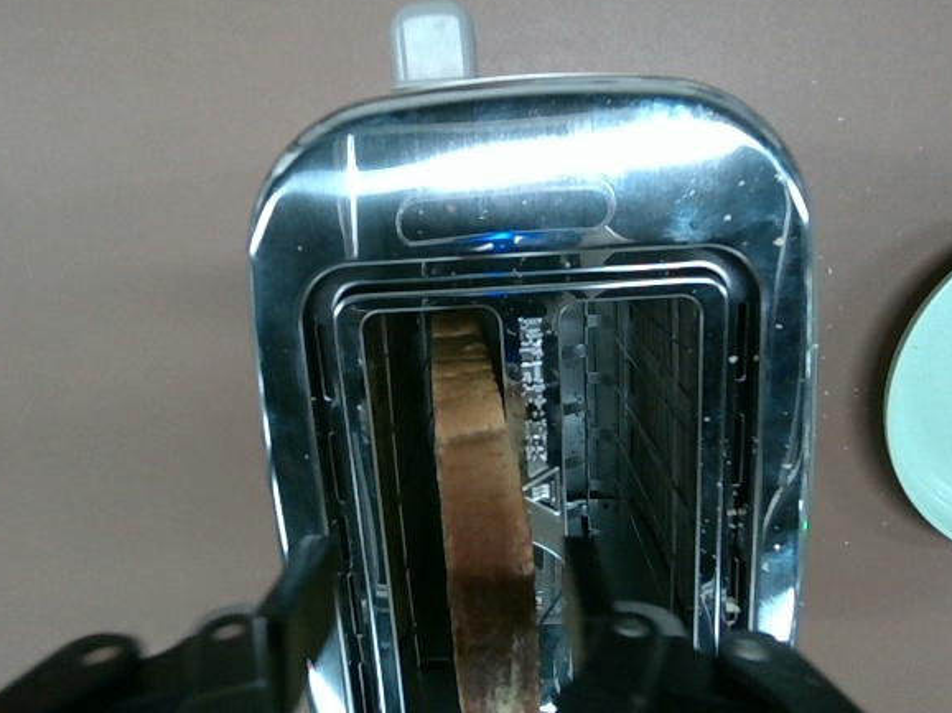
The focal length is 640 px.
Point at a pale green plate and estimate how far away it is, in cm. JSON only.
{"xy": [949, 382], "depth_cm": 34.3}
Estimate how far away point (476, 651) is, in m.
0.131
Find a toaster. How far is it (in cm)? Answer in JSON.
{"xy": [616, 219], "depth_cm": 15.4}
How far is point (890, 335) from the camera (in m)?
0.346
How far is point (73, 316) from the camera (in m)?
0.355
